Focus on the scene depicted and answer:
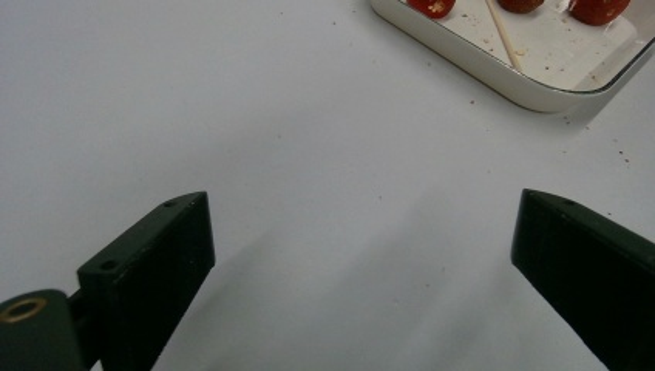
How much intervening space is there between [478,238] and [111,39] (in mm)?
202

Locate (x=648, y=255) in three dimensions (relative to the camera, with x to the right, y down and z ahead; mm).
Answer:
(58, 13, 60)

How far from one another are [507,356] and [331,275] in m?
0.060

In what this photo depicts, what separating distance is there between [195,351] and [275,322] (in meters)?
0.025

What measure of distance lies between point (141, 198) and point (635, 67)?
0.271 meters

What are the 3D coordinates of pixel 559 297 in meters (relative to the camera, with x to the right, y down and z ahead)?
(0.054, 0.026, 0.076)

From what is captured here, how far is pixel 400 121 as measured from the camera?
0.515ft

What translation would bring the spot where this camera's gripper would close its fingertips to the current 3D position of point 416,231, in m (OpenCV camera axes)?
(0.023, 0.011, 0.013)

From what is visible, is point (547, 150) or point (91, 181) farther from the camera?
point (547, 150)

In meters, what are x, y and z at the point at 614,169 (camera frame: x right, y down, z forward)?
(0.131, -0.007, 0.150)

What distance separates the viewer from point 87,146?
0.136m

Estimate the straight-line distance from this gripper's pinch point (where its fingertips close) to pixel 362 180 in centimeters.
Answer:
2.6

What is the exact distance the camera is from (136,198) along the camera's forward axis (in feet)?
0.408

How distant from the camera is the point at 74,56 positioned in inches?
6.48

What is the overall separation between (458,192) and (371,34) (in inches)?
4.34

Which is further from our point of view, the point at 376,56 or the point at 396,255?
the point at 376,56

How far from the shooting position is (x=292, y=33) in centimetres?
18.9

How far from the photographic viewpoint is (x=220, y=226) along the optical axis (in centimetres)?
12.1

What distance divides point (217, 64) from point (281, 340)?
0.444ft

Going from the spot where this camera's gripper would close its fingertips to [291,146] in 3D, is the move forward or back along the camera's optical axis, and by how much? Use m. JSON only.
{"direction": "forward", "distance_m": 0.032}

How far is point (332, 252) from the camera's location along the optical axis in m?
0.119

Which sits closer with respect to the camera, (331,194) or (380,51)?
(331,194)

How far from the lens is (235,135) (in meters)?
0.145

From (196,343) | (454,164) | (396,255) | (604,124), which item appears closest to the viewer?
(196,343)

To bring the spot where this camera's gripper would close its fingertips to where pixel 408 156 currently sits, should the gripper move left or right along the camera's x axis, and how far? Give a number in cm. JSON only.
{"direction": "right", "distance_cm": 2.5}

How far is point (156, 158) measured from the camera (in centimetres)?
13.5

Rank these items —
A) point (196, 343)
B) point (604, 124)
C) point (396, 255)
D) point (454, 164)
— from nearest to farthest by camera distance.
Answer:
point (196, 343), point (396, 255), point (454, 164), point (604, 124)
